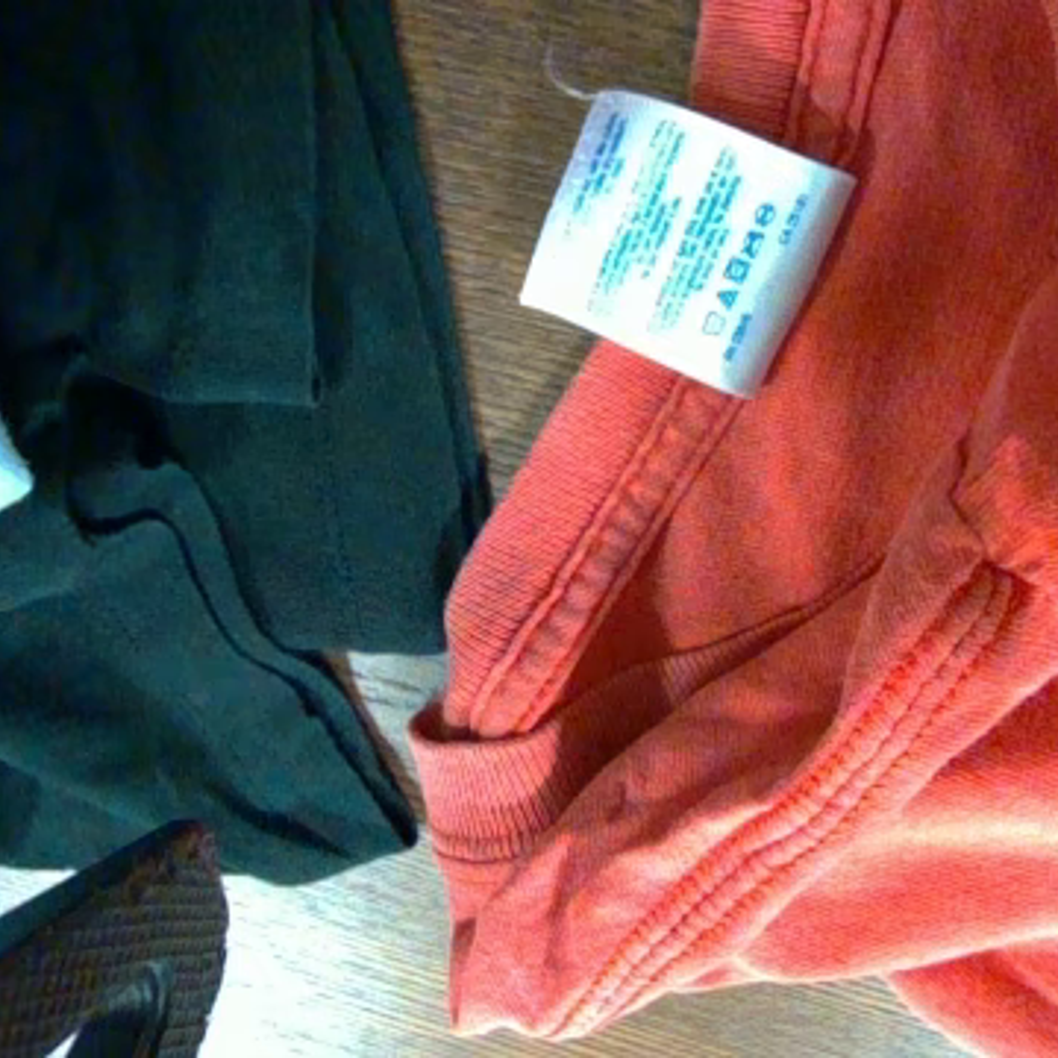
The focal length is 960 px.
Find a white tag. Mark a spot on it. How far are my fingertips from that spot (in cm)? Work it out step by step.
Where the fingertips would meet: pixel (664, 868), depth ≈ 9.5 cm
White tag: pixel (686, 239), depth ≈ 13.0 cm
Ahead = object depth - fingertip depth = 13.0 - 9.5 = 3.5 cm
Right of the fingertips ≈ 0.3 cm
Down from the fingertips ≈ -7.3 cm
Distance = √(ahead² + right² + down²) = √(3.5² + 0.3² + (-7.3)²) = 8.1 cm
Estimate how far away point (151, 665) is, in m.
0.170
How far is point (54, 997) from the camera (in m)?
0.070
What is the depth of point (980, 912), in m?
0.145
